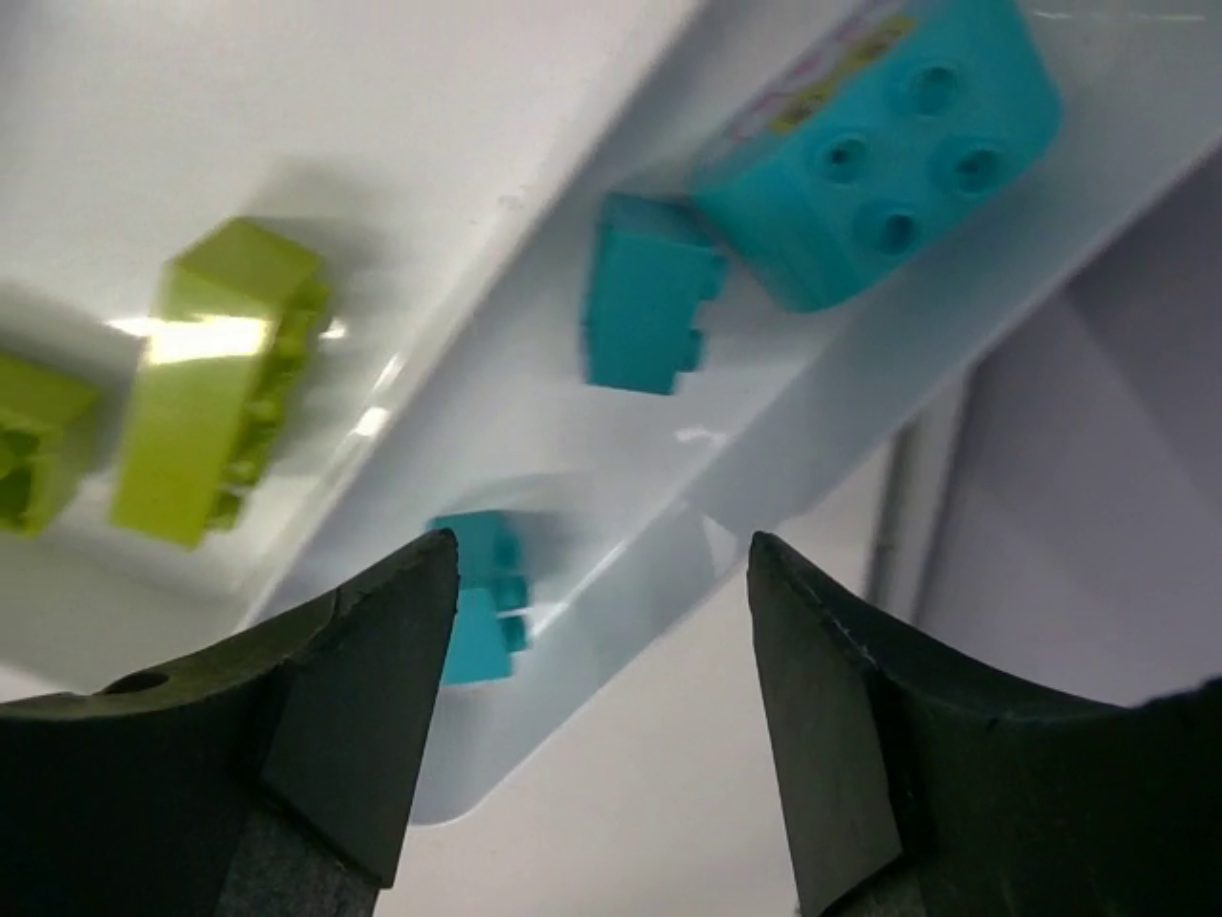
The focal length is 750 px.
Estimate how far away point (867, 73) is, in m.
0.120
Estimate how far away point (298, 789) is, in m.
0.079
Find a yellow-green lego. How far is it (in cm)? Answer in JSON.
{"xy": [243, 297], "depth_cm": 13.4}
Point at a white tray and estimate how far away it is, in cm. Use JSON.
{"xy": [405, 134], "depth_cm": 15.1}
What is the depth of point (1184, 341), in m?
0.153
